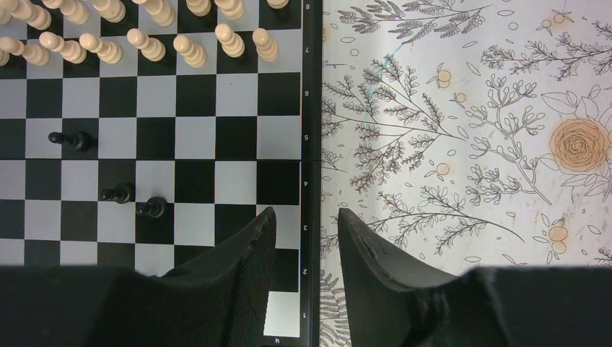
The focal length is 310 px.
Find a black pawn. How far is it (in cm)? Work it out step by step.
Pixel: (151, 209)
Endpoints: (136, 207), (165, 207)
Span in the image = 165 - 136 = 29 px
Actual span ~ 2.2 cm
Depth = focal length * actual span / span in the image = 310 * 2.2 / 29 = 23.5 cm
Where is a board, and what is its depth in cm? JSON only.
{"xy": [205, 131], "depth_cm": 23.3}
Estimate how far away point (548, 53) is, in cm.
22.6
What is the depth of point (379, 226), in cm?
23.7
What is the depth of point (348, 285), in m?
0.111
